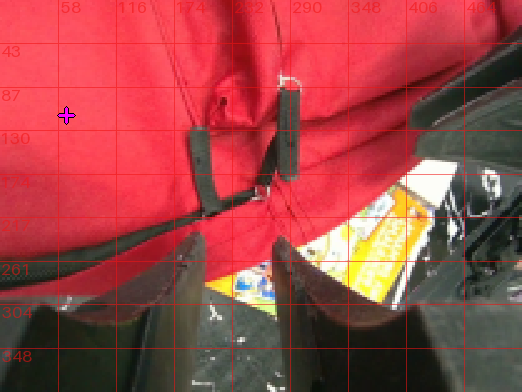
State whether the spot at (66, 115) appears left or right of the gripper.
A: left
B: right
A
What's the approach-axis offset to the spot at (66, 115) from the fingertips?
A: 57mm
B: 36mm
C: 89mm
B
